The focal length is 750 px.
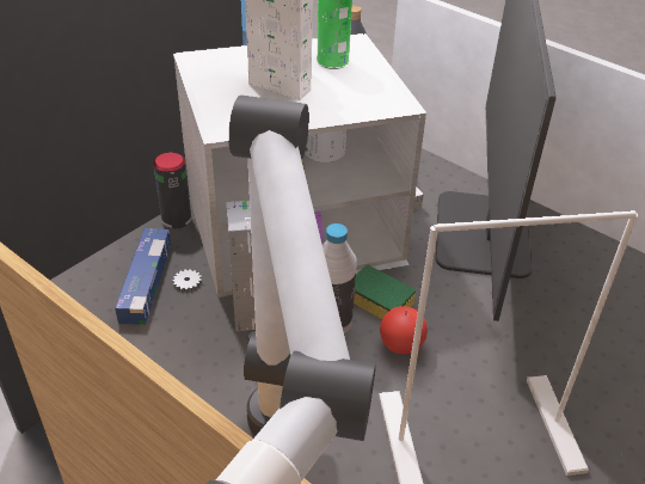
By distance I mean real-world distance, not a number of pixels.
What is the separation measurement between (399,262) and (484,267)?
0.147m

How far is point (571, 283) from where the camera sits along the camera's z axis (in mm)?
1272

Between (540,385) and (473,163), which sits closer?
(540,385)

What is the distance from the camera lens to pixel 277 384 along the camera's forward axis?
0.957 m

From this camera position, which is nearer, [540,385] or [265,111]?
[265,111]

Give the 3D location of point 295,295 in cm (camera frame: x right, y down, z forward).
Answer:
(-2.2, 4.5, 62.4)

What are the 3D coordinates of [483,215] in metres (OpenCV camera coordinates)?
(0.302, -0.049, 1.390)

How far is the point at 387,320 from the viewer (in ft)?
3.679

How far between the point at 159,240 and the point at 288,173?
2.108ft

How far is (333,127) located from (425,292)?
347 mm

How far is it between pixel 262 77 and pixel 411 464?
0.600 metres

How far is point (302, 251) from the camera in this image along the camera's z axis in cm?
64.3

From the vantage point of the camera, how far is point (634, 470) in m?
1.002

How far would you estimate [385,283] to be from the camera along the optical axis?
1215 mm

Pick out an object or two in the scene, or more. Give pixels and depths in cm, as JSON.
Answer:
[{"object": "monitor", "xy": [507, 144], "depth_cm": 113.7}, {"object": "box", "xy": [278, 30], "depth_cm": 106.7}, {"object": "can", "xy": [172, 190], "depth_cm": 129.5}, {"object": "gear", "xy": [186, 281], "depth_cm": 124.5}]

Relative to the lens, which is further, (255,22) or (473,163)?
(473,163)

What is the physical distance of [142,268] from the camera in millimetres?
1227

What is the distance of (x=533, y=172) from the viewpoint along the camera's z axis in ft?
2.963
